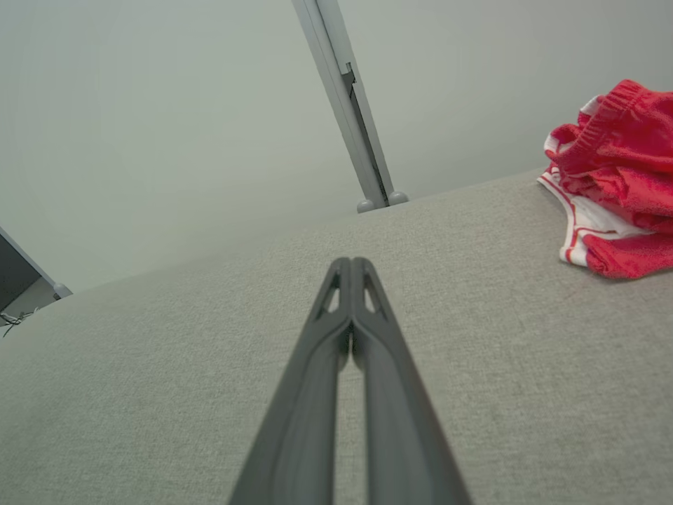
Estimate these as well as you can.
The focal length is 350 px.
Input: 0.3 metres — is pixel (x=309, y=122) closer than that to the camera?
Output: No
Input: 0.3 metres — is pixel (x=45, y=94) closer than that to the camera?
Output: No
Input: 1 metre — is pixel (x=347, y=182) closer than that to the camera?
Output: Yes
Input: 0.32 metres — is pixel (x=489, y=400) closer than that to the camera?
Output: Yes
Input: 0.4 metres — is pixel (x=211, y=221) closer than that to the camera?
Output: No
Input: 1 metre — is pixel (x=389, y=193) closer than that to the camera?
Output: Yes
